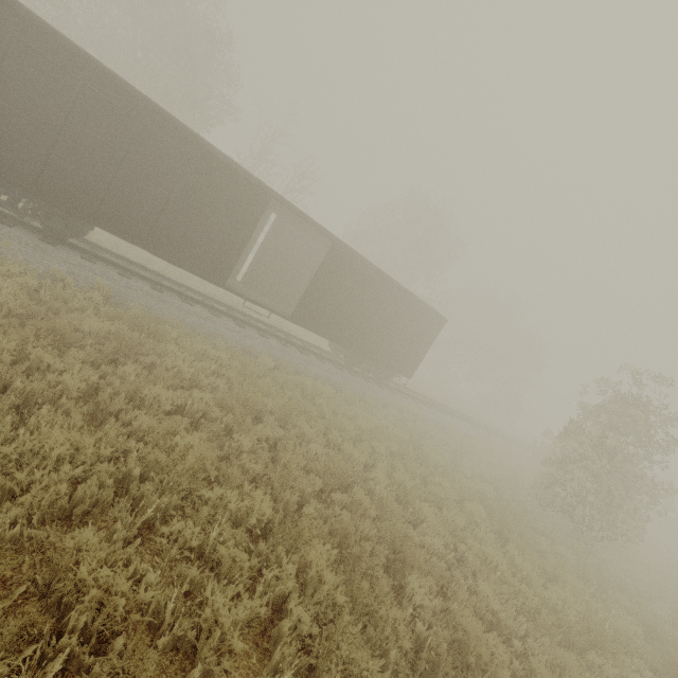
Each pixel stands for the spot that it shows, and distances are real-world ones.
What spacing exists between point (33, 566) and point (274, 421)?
554 cm

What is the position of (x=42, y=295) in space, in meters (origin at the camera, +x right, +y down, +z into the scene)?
(-6.50, -0.96, 7.44)

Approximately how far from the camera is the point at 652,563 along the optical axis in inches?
612

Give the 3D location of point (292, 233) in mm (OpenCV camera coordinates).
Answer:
(-2110, -4827, 15523)

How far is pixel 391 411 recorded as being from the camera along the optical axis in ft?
50.4

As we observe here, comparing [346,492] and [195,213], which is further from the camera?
[195,213]

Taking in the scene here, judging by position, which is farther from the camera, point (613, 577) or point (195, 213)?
point (613, 577)

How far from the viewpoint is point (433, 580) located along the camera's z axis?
231 inches

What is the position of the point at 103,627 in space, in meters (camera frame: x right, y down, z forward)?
(-1.92, 2.35, 2.76)

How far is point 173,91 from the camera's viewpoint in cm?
2280

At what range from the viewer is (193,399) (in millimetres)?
6734

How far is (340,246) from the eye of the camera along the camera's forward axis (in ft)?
42.8

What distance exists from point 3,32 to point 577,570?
2010 centimetres

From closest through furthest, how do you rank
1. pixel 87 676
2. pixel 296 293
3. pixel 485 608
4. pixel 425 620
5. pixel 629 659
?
pixel 87 676, pixel 425 620, pixel 485 608, pixel 629 659, pixel 296 293

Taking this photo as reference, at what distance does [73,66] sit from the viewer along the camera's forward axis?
812 cm

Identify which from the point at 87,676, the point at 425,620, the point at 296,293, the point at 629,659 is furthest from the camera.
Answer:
the point at 296,293

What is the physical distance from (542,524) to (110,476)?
12945 millimetres

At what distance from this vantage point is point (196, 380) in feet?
25.1

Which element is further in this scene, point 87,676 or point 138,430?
point 138,430
